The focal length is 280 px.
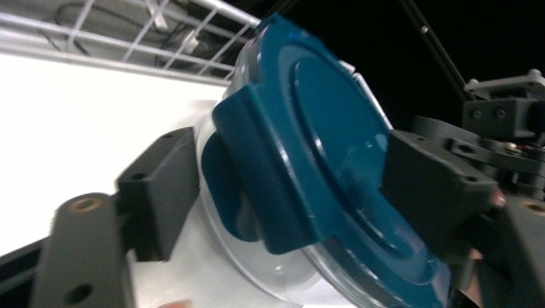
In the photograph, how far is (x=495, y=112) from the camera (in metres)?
0.220

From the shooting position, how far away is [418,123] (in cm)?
16.6

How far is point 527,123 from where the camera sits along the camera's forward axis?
202mm

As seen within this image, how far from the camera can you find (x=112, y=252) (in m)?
0.054

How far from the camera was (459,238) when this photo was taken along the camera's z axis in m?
0.075

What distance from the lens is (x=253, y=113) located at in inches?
3.62

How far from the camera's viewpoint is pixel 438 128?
0.515ft

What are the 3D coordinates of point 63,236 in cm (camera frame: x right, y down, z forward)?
(-4.3, 1.7, 5.7)

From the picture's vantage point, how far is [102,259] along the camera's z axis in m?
0.052

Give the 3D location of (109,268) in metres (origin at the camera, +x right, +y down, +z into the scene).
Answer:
(-0.030, 0.021, 0.050)

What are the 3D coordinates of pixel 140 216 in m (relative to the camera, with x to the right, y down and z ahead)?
(-0.035, 0.016, 0.073)

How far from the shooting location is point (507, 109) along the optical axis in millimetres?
211
